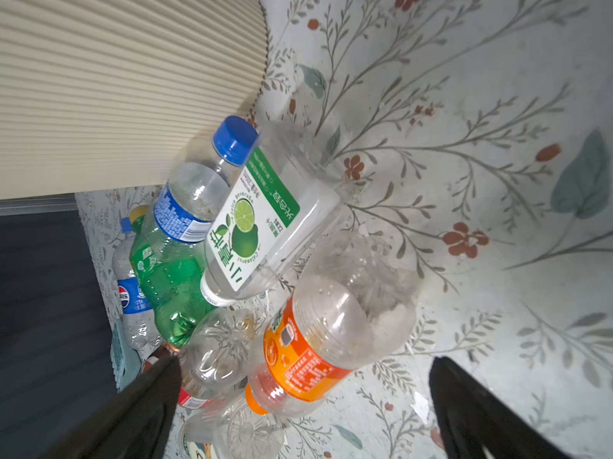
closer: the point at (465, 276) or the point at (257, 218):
the point at (465, 276)
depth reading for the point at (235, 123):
181 millimetres
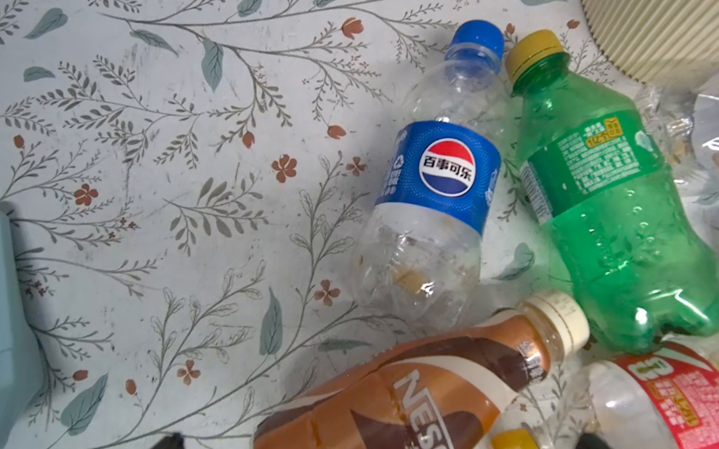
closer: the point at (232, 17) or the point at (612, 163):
the point at (612, 163)
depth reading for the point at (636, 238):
166 millimetres
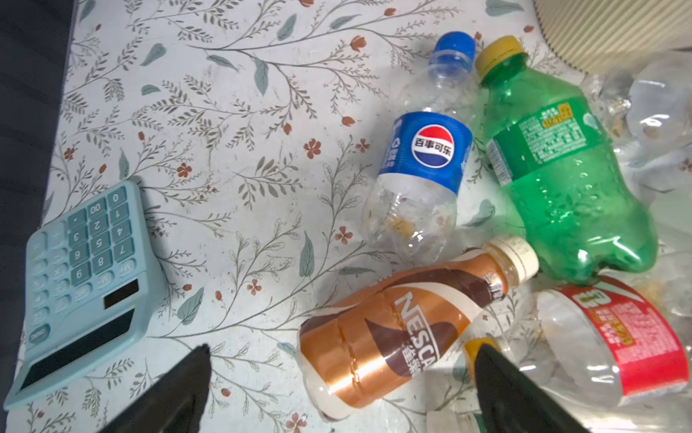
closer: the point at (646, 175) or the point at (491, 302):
the point at (491, 302)
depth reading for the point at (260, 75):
259 millimetres
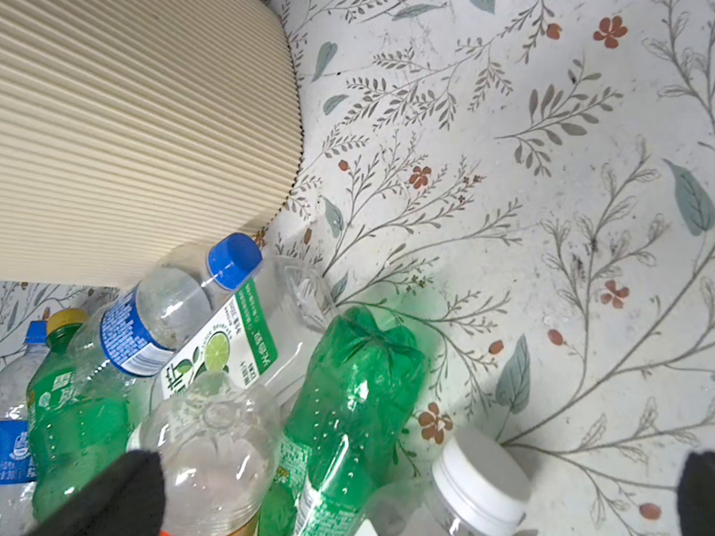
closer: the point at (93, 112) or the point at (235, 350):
the point at (93, 112)
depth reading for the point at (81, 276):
392 millimetres
